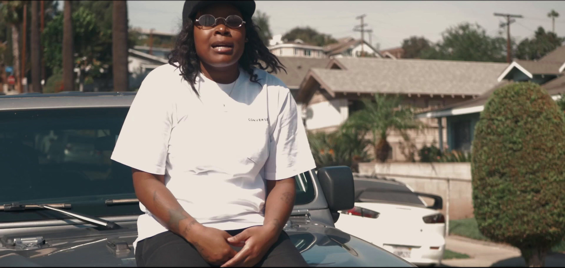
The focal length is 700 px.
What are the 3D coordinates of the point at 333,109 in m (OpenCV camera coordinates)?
(2.85, -1.39, 38.97)

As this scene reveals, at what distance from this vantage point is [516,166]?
10180 mm

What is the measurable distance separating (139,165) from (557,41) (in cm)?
7899

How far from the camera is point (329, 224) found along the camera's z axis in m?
3.45

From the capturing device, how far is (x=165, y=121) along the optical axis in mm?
2600

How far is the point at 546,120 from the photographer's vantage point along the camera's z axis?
10141mm

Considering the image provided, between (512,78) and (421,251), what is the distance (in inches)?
739

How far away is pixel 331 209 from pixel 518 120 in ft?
24.9

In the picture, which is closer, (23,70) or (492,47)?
(23,70)

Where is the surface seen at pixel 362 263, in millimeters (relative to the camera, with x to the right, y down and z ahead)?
(283, 458, 2457)

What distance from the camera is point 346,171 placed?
3410 mm

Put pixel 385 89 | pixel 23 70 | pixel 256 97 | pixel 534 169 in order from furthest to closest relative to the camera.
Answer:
pixel 23 70, pixel 385 89, pixel 534 169, pixel 256 97

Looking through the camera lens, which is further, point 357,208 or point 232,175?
point 357,208

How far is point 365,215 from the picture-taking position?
10273 mm

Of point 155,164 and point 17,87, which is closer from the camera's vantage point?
point 155,164

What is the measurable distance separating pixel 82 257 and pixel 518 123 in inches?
349

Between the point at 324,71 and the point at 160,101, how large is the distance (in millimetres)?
36955

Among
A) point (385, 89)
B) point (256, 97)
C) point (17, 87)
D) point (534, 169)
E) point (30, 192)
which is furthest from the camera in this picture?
point (17, 87)

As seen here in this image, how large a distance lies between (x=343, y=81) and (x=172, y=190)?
3612 centimetres

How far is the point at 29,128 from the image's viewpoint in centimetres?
348

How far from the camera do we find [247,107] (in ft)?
9.04

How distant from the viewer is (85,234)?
3.04 m

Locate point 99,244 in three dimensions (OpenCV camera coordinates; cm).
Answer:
(-72, 44, 275)
